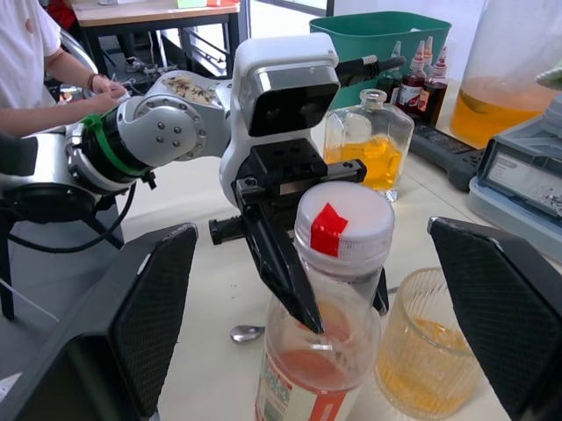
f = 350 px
Query: If the camera had to dodge the juice bottle at column 370, row 132, which way should it dodge, left or right?
a. left b. right
Result: a
Query: Suppose the juice bottle at column 370, row 132 gets nudged to the right in the picture; would it end up more centred?
a. no b. yes
Result: a
Query: If the image is covered over from the bottom upward, is the white cap at column 360, row 228 hidden before the juice bottle at column 370, row 132?
a. yes b. no
Result: a
